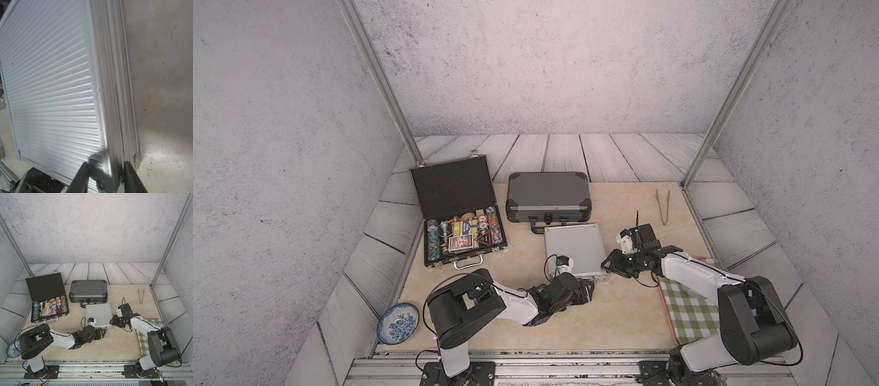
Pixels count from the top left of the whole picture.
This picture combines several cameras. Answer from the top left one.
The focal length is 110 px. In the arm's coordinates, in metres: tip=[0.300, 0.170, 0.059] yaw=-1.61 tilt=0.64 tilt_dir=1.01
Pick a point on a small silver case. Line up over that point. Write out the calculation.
Small silver case: at (49, 83)
Where the gripper would land: (108, 161)
Gap right in the picture ≈ -0.059 m
Gap up in the picture ≈ 0.064 m
Picture right, in the arm's axes = (cos(yaw), sin(yaw)) = (cos(-1.61), sin(-1.61)) = (-0.039, -0.999)
Picture up, in the arm's axes = (-sin(yaw), cos(yaw)) = (0.999, -0.039)
Move = gap right × picture right + gap up × picture up = -0.059 × (-0.039, -0.999) + 0.064 × (0.999, -0.039) = (0.066, 0.056) m
Target = tip + move = (0.300, 0.170) + (0.066, 0.056) = (0.366, 0.226) m
Distance to move = √(0.066² + 0.056²) = 0.087 m
Lined up before the move (within 0.02 m)? 0.087 ≥ 0.02, so no
